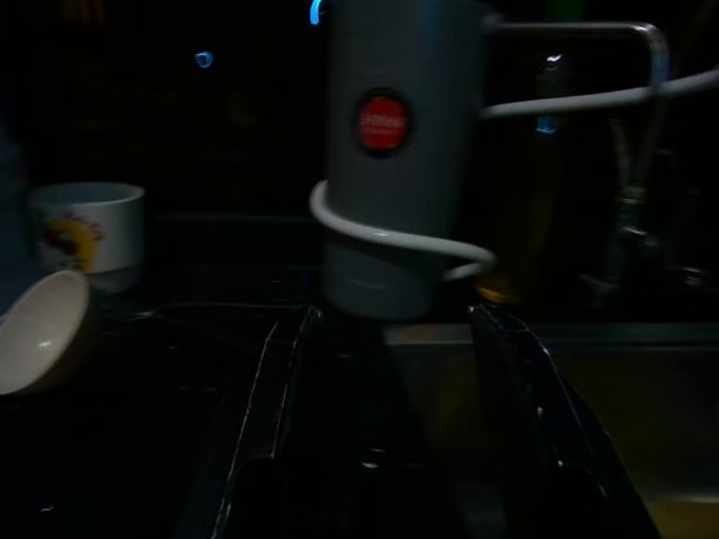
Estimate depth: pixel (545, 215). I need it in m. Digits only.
0.41
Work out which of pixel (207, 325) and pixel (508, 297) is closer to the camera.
pixel (207, 325)
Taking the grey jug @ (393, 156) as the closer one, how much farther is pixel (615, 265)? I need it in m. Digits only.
0.14
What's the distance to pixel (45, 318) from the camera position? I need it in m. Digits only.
0.26
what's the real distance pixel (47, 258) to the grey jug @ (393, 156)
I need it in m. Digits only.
0.27
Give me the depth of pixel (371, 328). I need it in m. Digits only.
0.38
